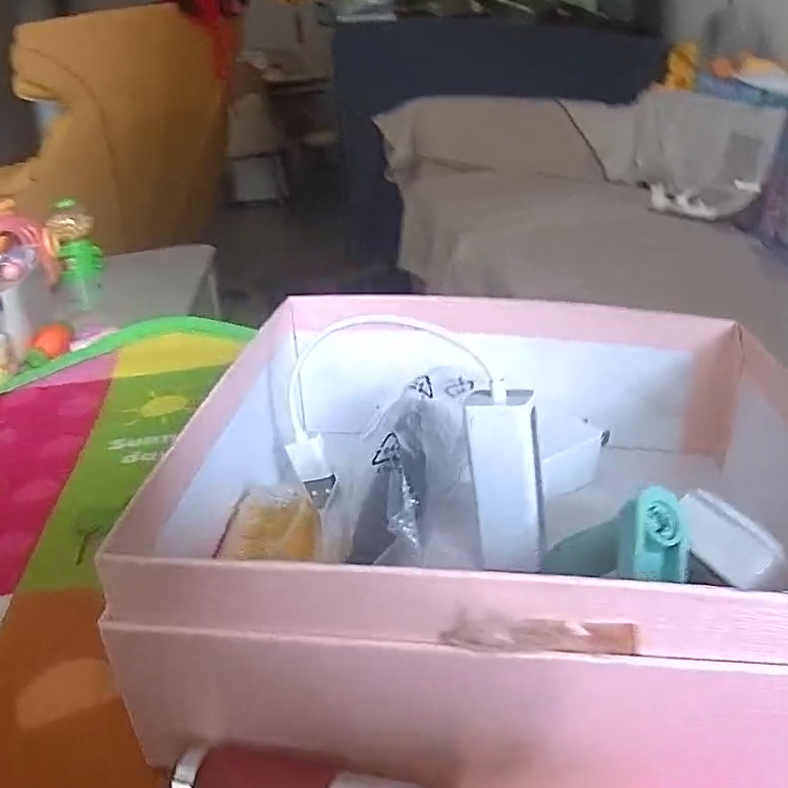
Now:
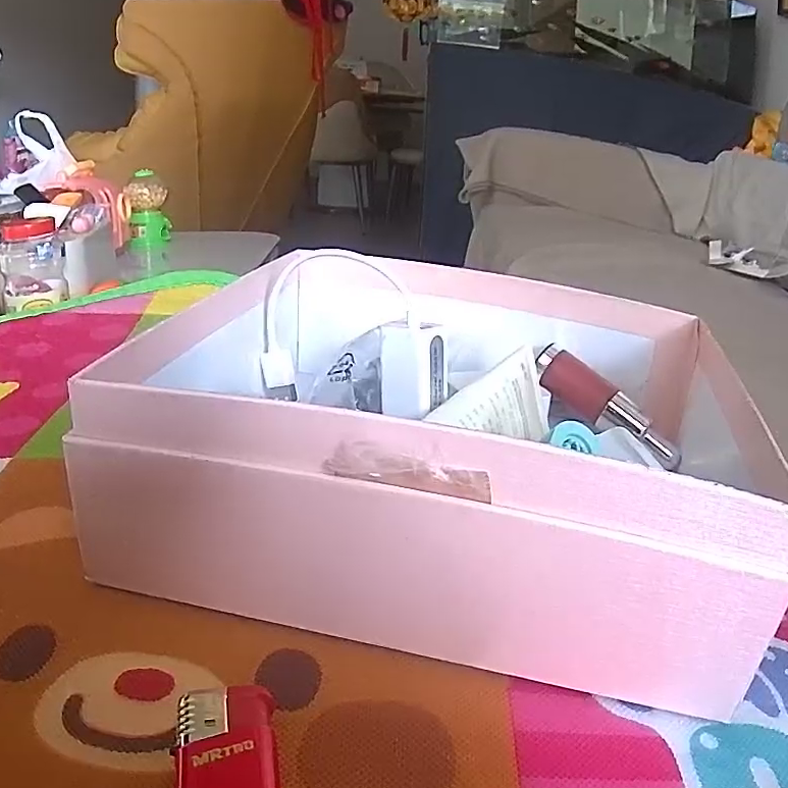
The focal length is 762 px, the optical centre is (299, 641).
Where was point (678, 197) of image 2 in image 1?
[605, 142]
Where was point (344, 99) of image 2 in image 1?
[248, 92]
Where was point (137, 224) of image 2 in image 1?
[66, 257]
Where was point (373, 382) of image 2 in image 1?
[418, 460]
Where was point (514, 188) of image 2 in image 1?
[440, 158]
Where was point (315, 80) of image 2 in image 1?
[221, 79]
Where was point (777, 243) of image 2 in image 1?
[716, 177]
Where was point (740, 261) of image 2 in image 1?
[685, 203]
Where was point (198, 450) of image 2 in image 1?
[281, 628]
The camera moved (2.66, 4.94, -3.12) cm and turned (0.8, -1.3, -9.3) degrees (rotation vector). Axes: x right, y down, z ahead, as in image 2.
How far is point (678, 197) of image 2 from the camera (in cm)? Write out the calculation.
Match in image 1: (605, 142)
Lens distortion: too large to triangulate
Estimated depth ≈ 156.3 cm
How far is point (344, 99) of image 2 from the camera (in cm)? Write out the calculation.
Match in image 1: (248, 92)
Lens distortion: too large to triangulate
Estimated depth ≈ 297.2 cm
